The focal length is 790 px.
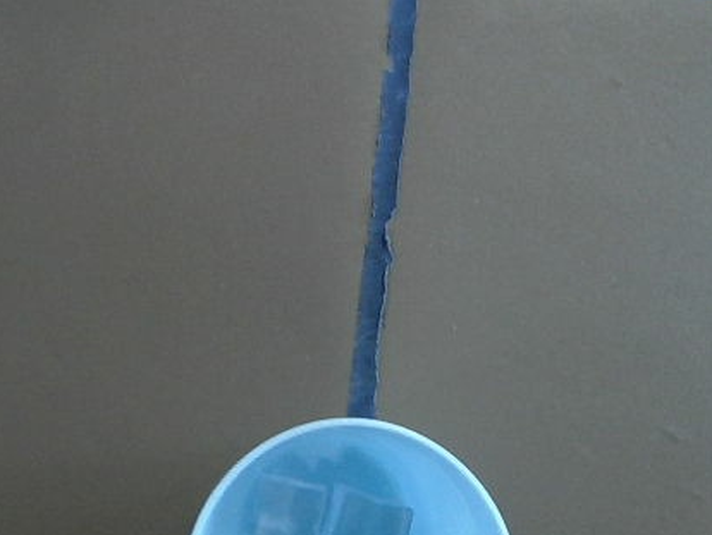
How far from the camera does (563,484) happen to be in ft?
0.894

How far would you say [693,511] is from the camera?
0.905 feet

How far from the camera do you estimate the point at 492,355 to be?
0.275 metres

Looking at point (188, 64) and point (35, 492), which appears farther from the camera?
point (188, 64)

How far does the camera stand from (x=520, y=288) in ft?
0.917

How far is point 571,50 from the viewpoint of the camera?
0.960ft

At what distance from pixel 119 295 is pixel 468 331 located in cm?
12.0

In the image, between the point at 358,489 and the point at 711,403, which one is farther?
the point at 711,403

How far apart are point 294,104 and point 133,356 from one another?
0.341 ft

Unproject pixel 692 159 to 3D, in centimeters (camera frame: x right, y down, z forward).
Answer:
(11.9, -3.8, 29.2)

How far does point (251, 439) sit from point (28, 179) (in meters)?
0.117

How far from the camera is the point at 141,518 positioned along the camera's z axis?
256mm

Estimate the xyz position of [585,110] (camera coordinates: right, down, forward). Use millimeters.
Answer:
(81, -56, 290)

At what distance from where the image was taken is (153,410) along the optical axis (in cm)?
26.1

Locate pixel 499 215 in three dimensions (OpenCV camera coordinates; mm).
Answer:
(50, -18, 282)

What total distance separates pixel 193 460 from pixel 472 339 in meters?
0.102

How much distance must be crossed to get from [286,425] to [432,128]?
0.378ft

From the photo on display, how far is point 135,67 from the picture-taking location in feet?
0.902

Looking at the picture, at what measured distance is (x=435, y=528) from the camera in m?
0.235

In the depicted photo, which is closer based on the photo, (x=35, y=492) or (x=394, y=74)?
(x=35, y=492)

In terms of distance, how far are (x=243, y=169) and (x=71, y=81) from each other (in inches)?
2.67
